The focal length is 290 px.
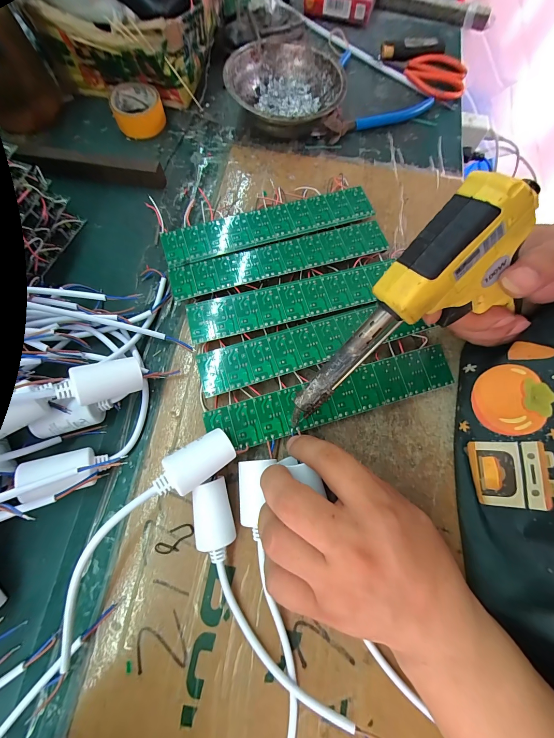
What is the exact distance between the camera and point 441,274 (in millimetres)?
155

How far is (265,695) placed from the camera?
0.192 meters

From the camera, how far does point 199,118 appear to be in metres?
0.340

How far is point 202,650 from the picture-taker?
0.197 metres

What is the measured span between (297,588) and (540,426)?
0.186 metres

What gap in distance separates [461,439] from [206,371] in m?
0.208

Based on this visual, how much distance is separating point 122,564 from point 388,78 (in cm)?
58.7

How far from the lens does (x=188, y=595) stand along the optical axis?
0.678 feet

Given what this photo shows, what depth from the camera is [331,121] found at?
1.082 ft

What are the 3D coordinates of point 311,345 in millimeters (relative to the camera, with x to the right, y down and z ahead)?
(29, -20, 245)

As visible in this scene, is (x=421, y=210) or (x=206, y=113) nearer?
(x=421, y=210)

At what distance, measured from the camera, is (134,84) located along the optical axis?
12.70 inches

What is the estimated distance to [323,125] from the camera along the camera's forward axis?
0.332 metres

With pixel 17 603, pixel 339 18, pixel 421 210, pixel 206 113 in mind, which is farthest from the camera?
pixel 339 18

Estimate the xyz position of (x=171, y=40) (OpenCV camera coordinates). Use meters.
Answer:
(-0.105, -0.326, 0.291)

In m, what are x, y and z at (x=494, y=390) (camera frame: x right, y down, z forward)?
(0.162, 0.016, 0.218)

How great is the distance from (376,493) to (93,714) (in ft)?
0.755

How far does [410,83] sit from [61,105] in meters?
0.422

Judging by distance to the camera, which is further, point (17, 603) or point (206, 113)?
point (206, 113)

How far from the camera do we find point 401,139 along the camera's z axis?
1.122 feet

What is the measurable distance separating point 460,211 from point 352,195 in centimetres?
16.9

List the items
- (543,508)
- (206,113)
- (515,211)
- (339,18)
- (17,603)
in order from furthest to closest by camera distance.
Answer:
(339,18), (206,113), (17,603), (543,508), (515,211)

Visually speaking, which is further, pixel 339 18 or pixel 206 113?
pixel 339 18
